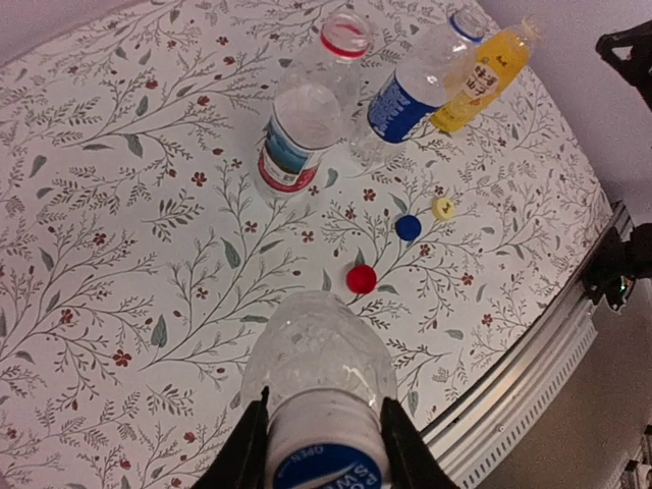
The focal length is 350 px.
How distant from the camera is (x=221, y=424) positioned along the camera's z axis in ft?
1.01

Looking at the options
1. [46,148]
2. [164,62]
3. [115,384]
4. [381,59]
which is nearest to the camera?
[115,384]

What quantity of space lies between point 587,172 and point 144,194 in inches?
31.07

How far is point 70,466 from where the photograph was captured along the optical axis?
248 millimetres

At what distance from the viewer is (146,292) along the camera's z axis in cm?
31.9

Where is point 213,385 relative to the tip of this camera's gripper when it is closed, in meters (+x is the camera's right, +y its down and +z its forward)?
(-0.109, 0.094, 0.222)

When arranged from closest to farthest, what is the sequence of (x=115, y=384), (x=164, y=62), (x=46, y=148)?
(x=115, y=384), (x=46, y=148), (x=164, y=62)

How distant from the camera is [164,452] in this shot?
0.28 meters

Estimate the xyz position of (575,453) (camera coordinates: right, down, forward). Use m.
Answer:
(0.441, 0.374, 0.416)

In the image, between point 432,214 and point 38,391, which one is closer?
point 38,391

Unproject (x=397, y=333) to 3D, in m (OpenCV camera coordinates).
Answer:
(0.086, 0.106, 0.380)

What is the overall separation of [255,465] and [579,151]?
31.43 inches

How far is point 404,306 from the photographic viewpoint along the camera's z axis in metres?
0.39

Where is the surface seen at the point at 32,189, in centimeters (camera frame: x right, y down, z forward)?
(-33.7, -5.8, 30.3)

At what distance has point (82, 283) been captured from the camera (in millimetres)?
301

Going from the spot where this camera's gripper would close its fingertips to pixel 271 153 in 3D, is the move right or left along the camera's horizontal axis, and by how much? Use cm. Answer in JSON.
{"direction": "left", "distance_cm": 4.5}

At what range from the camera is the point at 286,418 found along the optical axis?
0.08 meters

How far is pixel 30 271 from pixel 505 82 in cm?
59.1

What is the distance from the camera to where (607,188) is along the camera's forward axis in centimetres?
61.5

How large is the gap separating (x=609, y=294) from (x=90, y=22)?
3.306ft

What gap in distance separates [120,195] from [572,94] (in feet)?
2.84

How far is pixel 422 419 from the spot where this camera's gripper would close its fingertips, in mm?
335

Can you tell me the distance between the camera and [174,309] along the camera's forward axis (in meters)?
0.32

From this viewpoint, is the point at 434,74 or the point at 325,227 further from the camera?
the point at 325,227

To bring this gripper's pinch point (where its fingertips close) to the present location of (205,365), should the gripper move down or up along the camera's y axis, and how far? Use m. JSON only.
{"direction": "down", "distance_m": 0.073}

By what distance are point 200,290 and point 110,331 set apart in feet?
0.35
